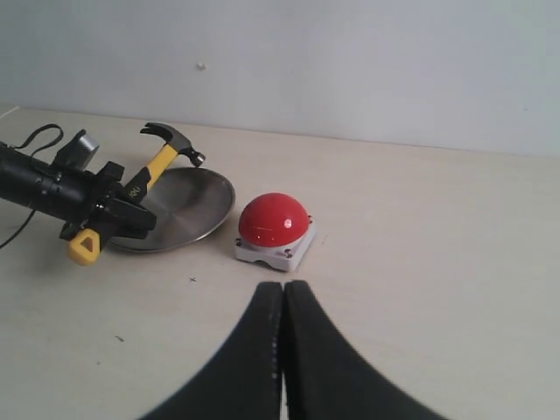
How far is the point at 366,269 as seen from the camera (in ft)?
1.771

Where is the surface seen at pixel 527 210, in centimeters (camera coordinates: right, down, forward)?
(34.7, 2.4, 60.8)

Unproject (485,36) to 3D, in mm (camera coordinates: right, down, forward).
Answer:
(296, -225, 624)

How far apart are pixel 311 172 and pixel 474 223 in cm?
26.4

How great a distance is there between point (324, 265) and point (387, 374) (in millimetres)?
158

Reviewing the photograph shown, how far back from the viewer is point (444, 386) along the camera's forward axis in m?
0.414

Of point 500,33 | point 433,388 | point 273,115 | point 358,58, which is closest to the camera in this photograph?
point 433,388

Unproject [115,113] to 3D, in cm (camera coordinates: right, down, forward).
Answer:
(-36.5, -17.9, 97.4)

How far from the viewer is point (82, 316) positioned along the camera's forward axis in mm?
516

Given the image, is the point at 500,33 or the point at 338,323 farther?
the point at 500,33

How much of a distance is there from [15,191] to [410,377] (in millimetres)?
438

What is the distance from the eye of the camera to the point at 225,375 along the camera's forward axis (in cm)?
7.2

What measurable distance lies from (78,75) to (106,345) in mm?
670

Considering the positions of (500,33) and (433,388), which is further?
(500,33)

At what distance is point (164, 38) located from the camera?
31.85 inches

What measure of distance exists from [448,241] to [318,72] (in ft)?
1.180

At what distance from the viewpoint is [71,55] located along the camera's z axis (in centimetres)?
91.1

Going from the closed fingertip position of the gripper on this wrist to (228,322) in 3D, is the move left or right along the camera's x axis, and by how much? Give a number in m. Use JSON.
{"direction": "left", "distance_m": 0.058}

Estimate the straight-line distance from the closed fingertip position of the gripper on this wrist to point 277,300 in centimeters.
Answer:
2.0

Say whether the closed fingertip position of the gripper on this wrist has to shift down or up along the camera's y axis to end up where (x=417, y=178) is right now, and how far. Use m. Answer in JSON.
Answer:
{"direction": "up", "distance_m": 0.058}

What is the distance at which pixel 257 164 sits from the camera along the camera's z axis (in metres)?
0.765

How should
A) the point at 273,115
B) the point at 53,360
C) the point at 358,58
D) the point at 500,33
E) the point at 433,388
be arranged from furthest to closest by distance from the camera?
the point at 273,115, the point at 358,58, the point at 500,33, the point at 53,360, the point at 433,388

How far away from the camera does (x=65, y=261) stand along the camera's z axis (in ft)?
1.959

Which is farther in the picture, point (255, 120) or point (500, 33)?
point (255, 120)

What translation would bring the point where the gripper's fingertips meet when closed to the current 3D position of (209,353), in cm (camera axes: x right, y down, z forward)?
(-7.5, 13.7, 34.1)

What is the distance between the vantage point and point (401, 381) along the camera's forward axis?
421 mm

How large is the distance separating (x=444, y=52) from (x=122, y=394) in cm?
61.9
